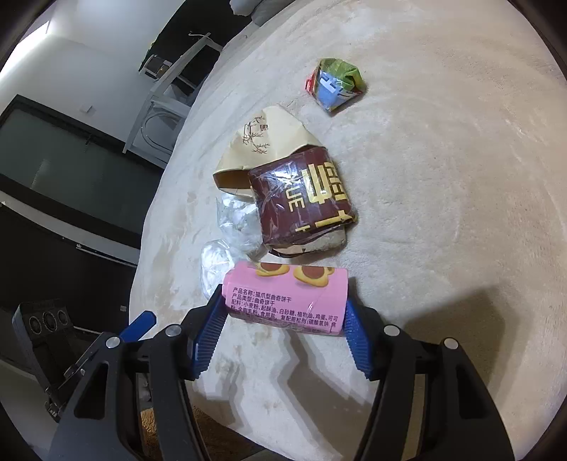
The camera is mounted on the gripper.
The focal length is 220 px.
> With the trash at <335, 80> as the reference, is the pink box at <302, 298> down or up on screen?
down
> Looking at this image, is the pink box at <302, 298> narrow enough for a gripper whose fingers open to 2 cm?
no
